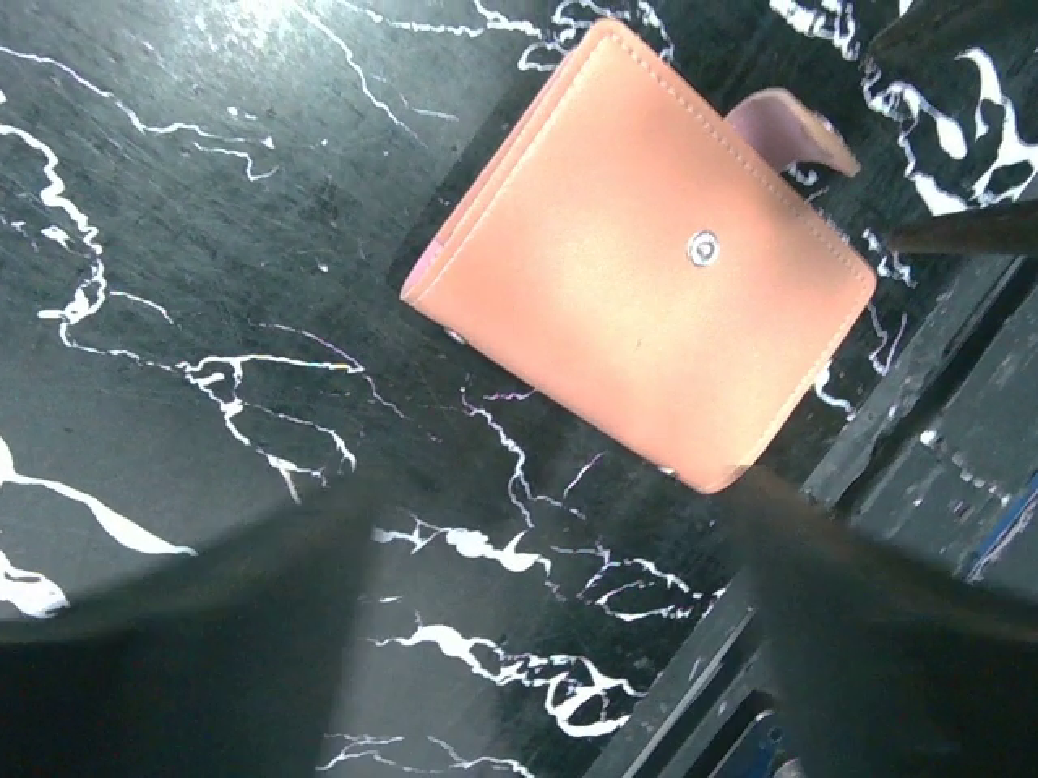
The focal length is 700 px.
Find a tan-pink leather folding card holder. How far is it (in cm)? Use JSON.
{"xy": [631, 266], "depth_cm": 16.8}
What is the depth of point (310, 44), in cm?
15.0
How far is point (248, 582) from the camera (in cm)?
9.7
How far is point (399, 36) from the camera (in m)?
0.15
